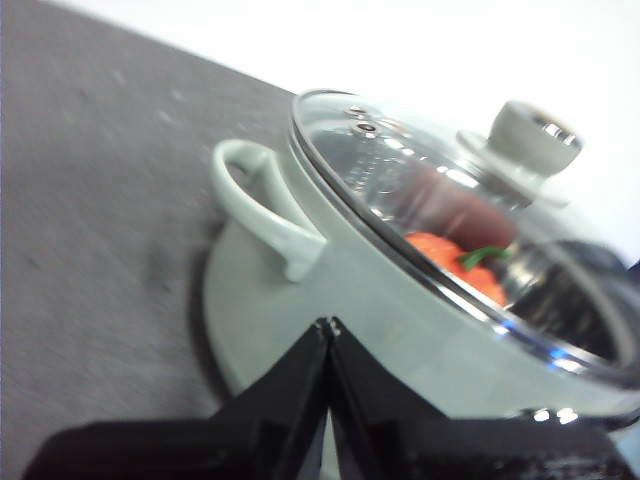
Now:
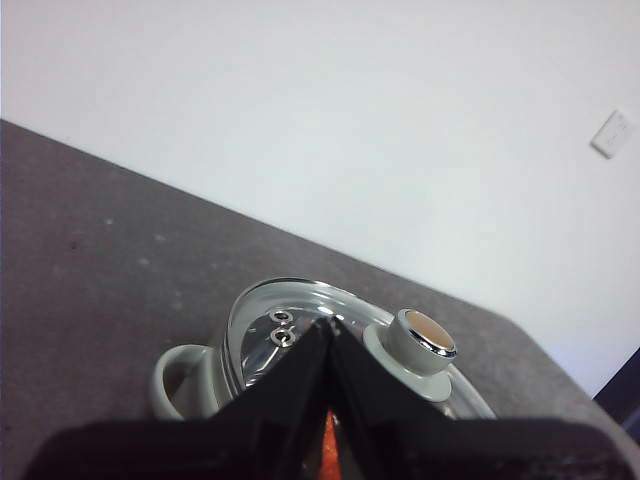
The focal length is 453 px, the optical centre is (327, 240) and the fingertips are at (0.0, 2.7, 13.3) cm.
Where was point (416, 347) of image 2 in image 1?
[536, 135]
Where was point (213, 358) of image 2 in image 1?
[281, 161]
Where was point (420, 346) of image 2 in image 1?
[542, 134]
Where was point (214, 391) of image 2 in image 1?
[291, 193]
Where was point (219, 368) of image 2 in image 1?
[292, 165]
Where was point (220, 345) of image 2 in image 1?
[285, 150]
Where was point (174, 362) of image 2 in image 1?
[232, 161]
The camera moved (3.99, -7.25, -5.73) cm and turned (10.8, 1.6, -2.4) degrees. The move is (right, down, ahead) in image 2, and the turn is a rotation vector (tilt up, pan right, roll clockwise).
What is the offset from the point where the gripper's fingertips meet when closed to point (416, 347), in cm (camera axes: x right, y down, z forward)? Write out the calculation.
In image 1: (536, 135)
Lens distortion: small
Without the rotation = (536, 135) rotated by (-10.8, -1.6, 2.4) degrees = (519, 231)
Disparity in y = 231 - 347 = -116 px
Pixels from centre = 231 - 240 = -9 px
Depth = (focal length * move down - pixels from centre * move ahead) / disparity = (453 * (-7.25) - (-9) * (-5.73)) / (-116) = (-3284.25 - 51.57) / (-116) = -3335.82 / (-116) = 28.8 cm
Right of the camera = (x - centre x) * depth / focal length = (416 - 327) * 28.8 / 453 = 5.7 cm
Down from the camera = (y - centre y) * depth / focal length = (347 - 240) * 28.8 / 453 = 6.8 cm
From the fingertips = (right, down, depth) - fingertips = (5.7, 6.8, 28.8) - (0.0, 2.7, 13.3) = (5.7, 4.1, 15.5) cm
Between the fingers? no
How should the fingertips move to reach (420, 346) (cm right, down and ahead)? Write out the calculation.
In image 1: (542, 134)
Lens distortion: small
Without the rotation = (542, 134) rotated by (-10.8, -1.6, 2.4) degrees = (524, 230)
Disparity in y = 230 - 346 = -116 px
Pixels from centre = 230 - 240 = -10 px
Depth = (focal length * move down - pixels from centre * move ahead) / disparity = (453 * (-7.25) - (-10) * (-5.73)) / (-116) = (-3284.25 - 57.3) / (-116) = -3341.55 / (-116) = 28.8 cm
Right of the camera = (x - centre x) * depth / focal length = (420 - 327) * 28.8 / 453 = 5.9 cm
Down from the camera = (y - centre y) * depth / focal length = (346 - 240) * 28.8 / 453 = 6.7 cm
From the fingertips = (right, down, depth) - fingertips = (5.9, 6.7, 28.8) - (0.0, 2.7, 13.3) = (5.9, 4.0, 15.5) cm
Between the fingers? no
